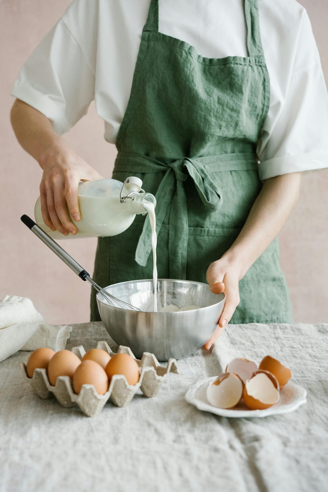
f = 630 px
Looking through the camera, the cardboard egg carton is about 80.6 centimeters away.
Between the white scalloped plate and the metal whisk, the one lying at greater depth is the metal whisk.
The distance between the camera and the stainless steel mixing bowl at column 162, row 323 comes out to 92.5 centimeters.
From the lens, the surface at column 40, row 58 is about 124.6 centimeters away.
